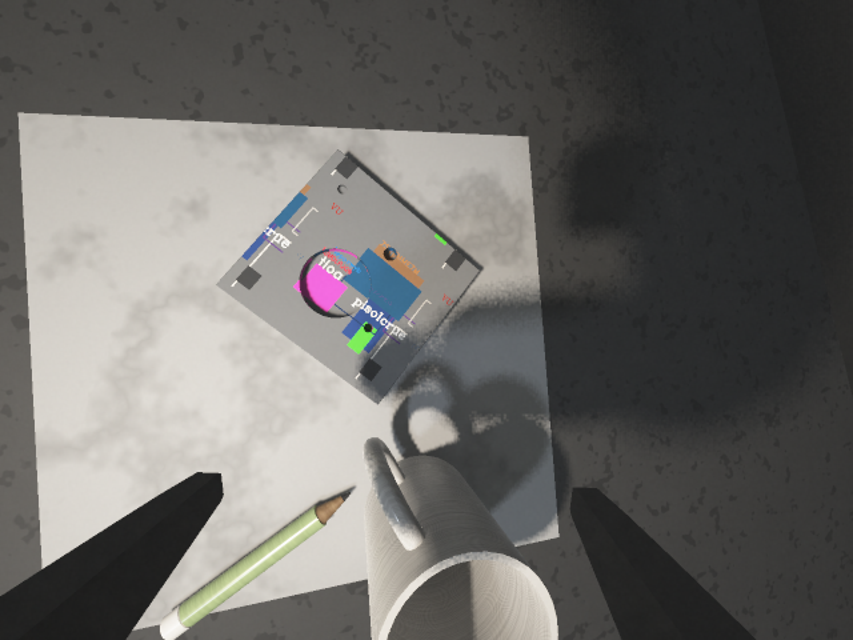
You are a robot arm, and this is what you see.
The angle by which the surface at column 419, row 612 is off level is 90°.
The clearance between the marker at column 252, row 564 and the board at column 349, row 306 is 2.2 inches.
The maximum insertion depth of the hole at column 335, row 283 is 0.3 inches.
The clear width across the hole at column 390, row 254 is 0.3 inches.
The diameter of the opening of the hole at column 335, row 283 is 1.7 inches.
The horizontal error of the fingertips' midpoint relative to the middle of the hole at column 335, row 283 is 3.2 inches.
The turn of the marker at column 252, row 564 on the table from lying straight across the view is 33°.
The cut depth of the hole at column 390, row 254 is 0.4 inches.
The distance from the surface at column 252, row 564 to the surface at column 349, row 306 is 6.1 inches.
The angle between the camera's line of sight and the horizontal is 78°.
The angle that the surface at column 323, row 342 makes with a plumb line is 90°.
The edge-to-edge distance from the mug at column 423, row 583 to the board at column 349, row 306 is 0.9 inches.
